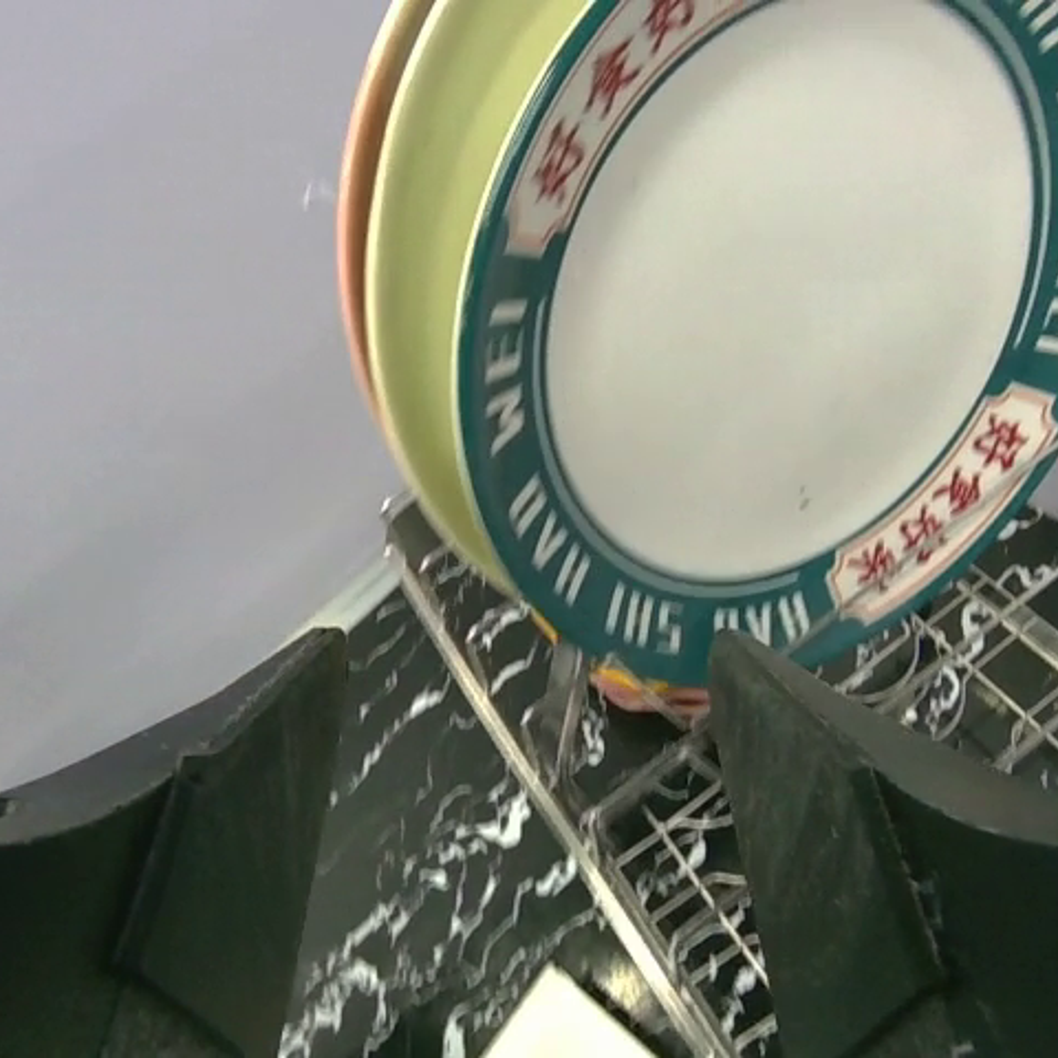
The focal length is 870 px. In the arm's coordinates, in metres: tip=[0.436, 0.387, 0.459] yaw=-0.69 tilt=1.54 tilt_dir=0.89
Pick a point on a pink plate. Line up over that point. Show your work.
Pink plate: pixel (358, 199)
Spot straight below the gripper: (788, 1039)
Error right in the picture ≈ -0.024 m
Error up in the picture ≈ 0.092 m
Picture right, in the arm's axes = (cos(yaw), sin(yaw)) = (cos(-0.69), sin(-0.69)) = (0.771, -0.637)
Picture up, in the arm's axes = (-sin(yaw), cos(yaw)) = (0.637, 0.771)
Move = error right × picture right + error up × picture up = -0.024 × (0.771, -0.637) + 0.092 × (0.637, 0.771) = (0.040, 0.086) m
Goal = tip + move = (0.436, 0.387) + (0.040, 0.086) = (0.476, 0.473) m
Distance to move = √(0.040² + 0.086²) = 0.095 m
Lined up already (within 0.02 m)? 0.095 ≥ 0.02, so no
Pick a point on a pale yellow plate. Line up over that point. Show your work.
Pale yellow plate: pixel (439, 265)
Spot straight below the gripper: (788, 1039)
Error right in the picture ≈ -0.010 m
Error up in the picture ≈ 0.078 m
Picture right, in the arm's axes = (cos(yaw), sin(yaw)) = (cos(-0.69), sin(-0.69)) = (0.771, -0.637)
Picture up, in the arm's axes = (-sin(yaw), cos(yaw)) = (0.637, 0.771)
Move = error right × picture right + error up × picture up = -0.010 × (0.771, -0.637) + 0.078 × (0.637, 0.771) = (0.042, 0.067) m
Goal = tip + move = (0.436, 0.387) + (0.042, 0.067) = (0.478, 0.454) m
Distance to move = √(0.042² + 0.067²) = 0.079 m
Lined up already (within 0.02 m)? 0.079 ≥ 0.02, so no
